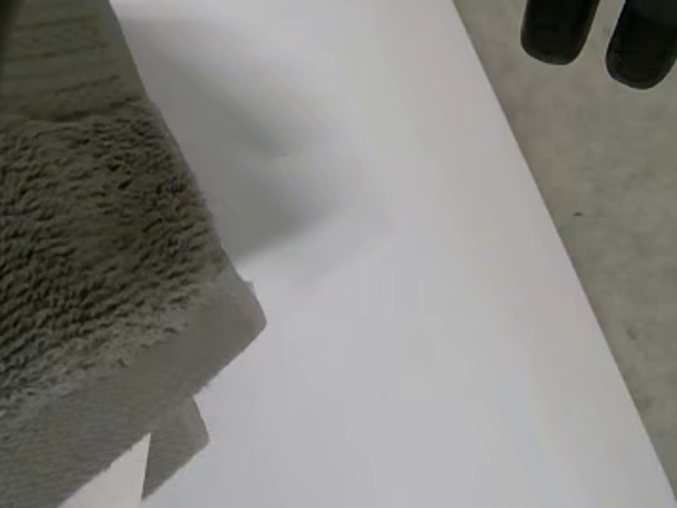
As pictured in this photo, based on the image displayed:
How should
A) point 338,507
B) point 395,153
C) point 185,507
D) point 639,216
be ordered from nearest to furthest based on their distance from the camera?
point 185,507 < point 338,507 < point 395,153 < point 639,216

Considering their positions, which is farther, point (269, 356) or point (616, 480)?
point (616, 480)

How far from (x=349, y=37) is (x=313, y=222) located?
13.2 cm

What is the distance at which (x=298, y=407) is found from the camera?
0.22m

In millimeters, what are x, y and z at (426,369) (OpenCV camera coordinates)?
(34, 45, 295)

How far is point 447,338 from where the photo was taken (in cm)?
32.0

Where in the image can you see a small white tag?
(111, 495)

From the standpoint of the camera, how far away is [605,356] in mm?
532

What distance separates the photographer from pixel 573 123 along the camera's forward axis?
520mm

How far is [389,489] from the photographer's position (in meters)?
0.24

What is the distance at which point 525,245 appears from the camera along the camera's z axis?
459 mm

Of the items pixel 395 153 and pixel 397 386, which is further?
pixel 395 153

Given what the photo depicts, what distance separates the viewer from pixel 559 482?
1.223 feet

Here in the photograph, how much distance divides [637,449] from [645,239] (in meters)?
0.15

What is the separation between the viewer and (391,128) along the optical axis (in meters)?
0.36

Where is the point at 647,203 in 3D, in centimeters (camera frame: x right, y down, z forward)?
(21.2, -3.5, 51.3)

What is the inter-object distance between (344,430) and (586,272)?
0.36 metres

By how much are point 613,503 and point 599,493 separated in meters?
0.03
